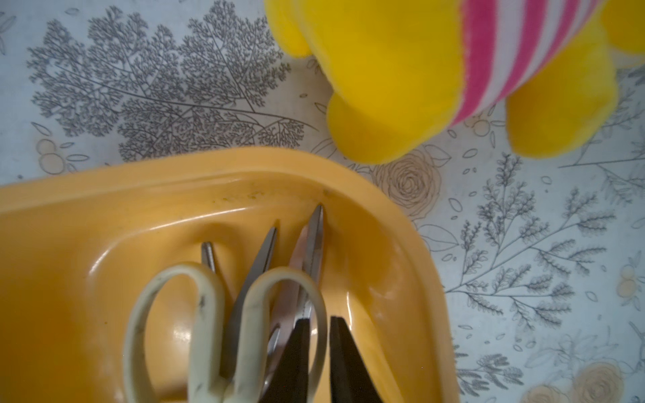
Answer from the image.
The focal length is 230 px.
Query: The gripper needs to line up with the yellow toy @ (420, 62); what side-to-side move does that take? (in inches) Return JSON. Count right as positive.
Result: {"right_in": 0.9}
